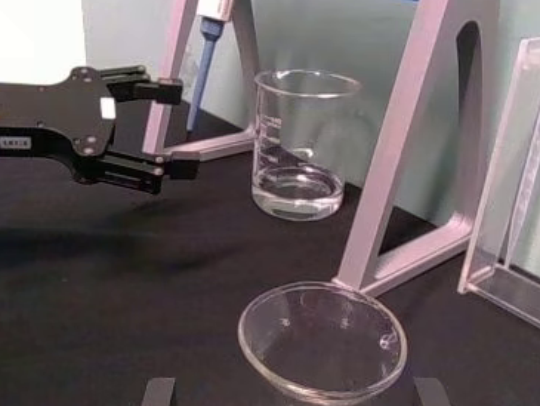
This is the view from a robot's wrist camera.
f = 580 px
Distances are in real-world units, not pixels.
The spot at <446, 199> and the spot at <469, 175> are 5.4 centimeters apart.
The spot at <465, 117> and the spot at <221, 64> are 36.4 centimeters apart.
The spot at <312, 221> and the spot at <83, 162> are 23.3 centimeters apart.
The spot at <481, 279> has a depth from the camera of 43.9 centimeters.
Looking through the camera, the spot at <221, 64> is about 71.9 centimeters away.
